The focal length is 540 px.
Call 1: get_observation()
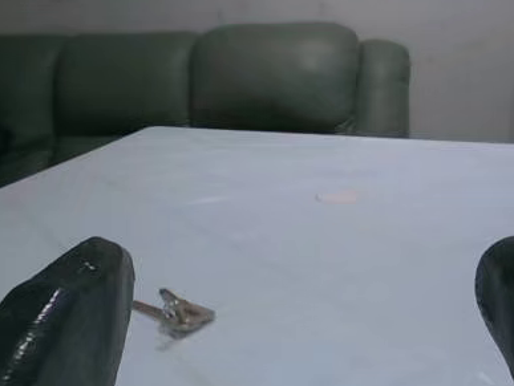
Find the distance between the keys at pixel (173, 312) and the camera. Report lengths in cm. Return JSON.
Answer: {"estimate_cm": 32.3}
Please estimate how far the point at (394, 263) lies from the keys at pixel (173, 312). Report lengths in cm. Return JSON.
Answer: {"estimate_cm": 17.2}
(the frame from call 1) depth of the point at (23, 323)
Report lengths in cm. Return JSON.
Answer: {"estimate_cm": 6.8}
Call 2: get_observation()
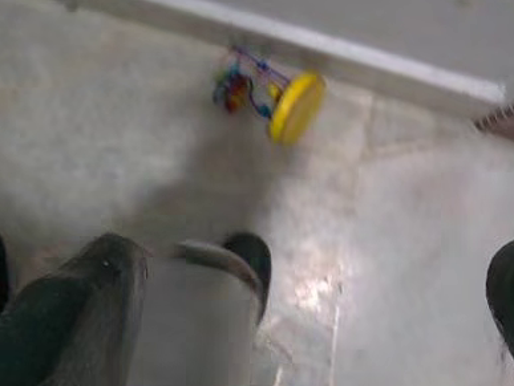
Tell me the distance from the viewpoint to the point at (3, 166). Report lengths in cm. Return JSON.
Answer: {"estimate_cm": 65.7}
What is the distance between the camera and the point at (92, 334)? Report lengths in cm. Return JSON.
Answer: {"estimate_cm": 7.1}
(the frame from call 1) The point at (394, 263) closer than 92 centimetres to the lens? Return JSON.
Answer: {"estimate": true}
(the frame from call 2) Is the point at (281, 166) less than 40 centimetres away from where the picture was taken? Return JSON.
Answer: {"estimate": false}
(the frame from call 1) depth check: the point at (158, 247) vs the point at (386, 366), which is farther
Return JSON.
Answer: {"estimate": "point at (158, 247)"}
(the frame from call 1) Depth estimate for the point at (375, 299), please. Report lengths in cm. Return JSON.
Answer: {"estimate_cm": 34.4}
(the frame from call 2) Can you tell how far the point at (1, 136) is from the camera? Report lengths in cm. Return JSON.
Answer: {"estimate_cm": 65.9}
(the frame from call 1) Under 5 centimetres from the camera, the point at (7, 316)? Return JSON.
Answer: {"estimate": false}
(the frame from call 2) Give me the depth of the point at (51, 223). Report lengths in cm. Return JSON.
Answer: {"estimate_cm": 65.2}
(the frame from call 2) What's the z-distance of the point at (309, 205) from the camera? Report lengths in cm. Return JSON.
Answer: {"estimate_cm": 63.5}
